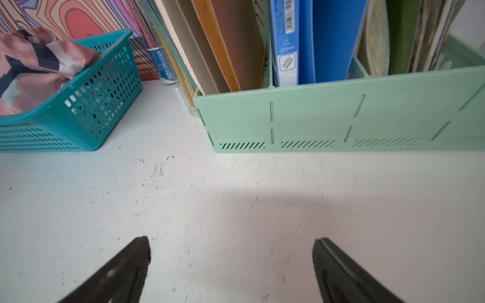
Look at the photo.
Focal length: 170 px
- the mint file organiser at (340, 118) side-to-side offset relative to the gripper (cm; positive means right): 10.6
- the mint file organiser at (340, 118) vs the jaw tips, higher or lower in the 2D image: higher
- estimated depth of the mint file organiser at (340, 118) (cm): 17.4
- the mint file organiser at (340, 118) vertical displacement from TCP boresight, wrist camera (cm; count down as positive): -3.8
